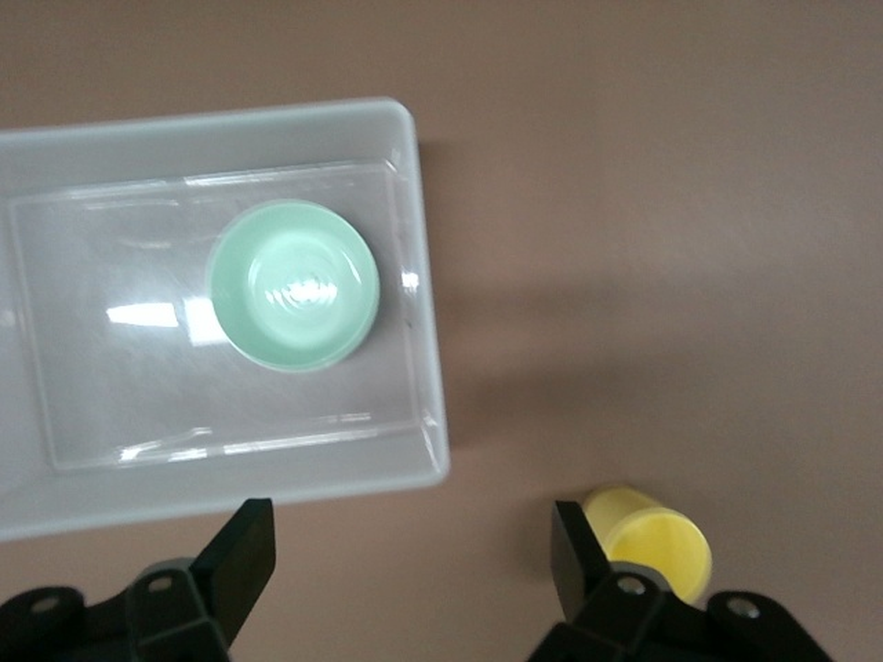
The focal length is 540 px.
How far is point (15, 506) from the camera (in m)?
0.360
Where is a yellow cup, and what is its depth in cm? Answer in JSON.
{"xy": [651, 539], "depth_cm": 40.9}
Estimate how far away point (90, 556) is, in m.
0.425
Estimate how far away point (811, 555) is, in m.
0.474
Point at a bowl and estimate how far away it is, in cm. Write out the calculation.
Position in the image: (291, 286)
Endpoints: (294, 200), (294, 371)
Span in the image = 371 − 200 = 171 px
True span ≈ 12.6 cm
Distance from the camera = focal length × true span / span in the image = 540 × 12.6 / 171 = 39.8 cm
